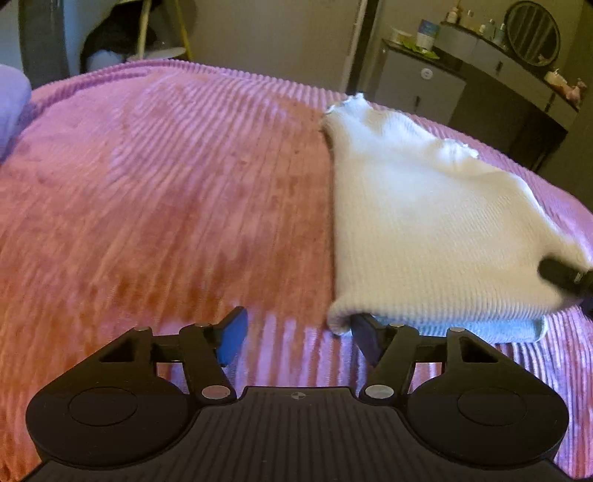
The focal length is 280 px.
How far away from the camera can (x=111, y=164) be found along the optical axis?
0.702 ft

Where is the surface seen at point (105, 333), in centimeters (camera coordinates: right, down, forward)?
(-11.1, 5.1, 12.7)

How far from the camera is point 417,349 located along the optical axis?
0.085 meters

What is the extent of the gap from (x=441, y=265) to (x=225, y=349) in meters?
0.131

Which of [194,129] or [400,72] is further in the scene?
[400,72]

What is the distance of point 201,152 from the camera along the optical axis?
0.788 feet

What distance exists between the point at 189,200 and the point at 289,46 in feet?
5.460

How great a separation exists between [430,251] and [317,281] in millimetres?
75

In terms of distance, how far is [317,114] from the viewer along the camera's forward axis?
32.9 centimetres

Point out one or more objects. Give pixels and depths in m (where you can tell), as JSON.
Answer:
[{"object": "white ribbed knit garment", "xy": [426, 229], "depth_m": 0.174}, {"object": "pink ribbed bedspread", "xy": [166, 192], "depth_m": 0.200}, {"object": "white cabinet", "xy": [419, 84], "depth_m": 1.032}, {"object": "lilac pillow", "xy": [11, 107]}, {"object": "round mirror", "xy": [534, 33]}]

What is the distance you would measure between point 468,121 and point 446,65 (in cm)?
56.1

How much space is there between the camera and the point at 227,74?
0.412 m

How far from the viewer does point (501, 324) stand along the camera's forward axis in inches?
5.42

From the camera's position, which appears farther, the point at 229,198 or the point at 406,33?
the point at 406,33

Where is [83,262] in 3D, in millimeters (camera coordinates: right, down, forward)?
(-147, 11, 149)

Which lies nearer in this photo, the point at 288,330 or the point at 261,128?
the point at 288,330

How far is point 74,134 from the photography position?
24.4 centimetres

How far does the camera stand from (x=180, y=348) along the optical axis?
8.3cm
